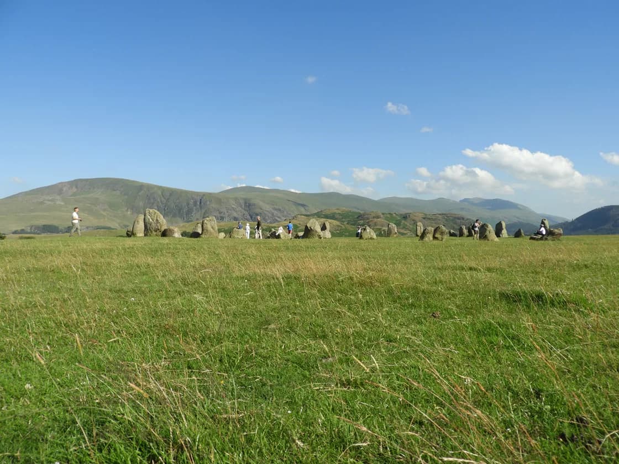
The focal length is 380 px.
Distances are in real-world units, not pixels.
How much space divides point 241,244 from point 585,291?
790 inches

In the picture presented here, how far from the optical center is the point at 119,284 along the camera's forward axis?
11.8 meters

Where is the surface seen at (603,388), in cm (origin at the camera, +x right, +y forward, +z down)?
(333, 428, 177)

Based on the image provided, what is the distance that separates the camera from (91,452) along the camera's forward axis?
11.6 feet

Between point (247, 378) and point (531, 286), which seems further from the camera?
point (531, 286)

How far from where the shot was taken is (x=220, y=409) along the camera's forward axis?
411 cm

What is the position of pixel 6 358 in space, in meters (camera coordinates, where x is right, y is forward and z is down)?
(-4.83, 6.02, 2.02)

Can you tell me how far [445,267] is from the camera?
1459cm

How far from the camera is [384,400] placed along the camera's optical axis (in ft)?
14.5

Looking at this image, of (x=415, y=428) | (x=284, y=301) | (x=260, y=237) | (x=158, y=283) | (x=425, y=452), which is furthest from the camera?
(x=260, y=237)

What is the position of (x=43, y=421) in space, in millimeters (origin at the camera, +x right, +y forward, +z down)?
(-2897, 4125, 2071)

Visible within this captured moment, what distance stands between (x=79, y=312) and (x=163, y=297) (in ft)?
6.85

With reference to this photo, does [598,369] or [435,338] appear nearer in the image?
[598,369]

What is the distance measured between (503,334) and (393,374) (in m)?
2.75

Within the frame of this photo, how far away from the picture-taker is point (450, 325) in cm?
707

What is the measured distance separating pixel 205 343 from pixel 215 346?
0.29 m

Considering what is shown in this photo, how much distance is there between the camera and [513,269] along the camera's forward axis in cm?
1389

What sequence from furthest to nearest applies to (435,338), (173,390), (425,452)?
(435,338) → (173,390) → (425,452)

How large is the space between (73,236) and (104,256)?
19.1m

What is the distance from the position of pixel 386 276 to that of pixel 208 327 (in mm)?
5838

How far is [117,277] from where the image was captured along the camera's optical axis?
42.7 ft

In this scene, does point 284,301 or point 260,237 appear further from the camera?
point 260,237

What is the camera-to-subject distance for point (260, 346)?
640 centimetres
